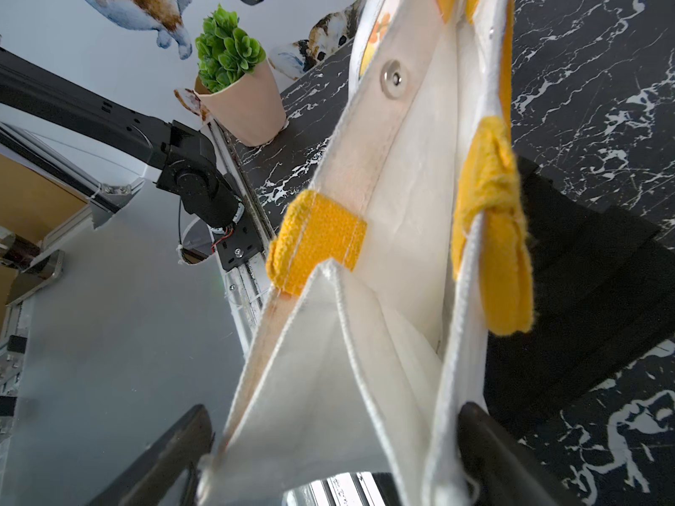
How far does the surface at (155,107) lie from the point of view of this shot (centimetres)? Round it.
Approximately 62 cm
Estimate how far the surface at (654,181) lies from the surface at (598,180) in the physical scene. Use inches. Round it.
Approximately 2 in
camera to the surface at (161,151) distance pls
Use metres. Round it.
Approximately 0.34 m
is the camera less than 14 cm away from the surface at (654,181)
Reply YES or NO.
NO
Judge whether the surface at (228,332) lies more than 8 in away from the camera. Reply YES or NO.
YES
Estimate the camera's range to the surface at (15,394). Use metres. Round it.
Approximately 0.48 m
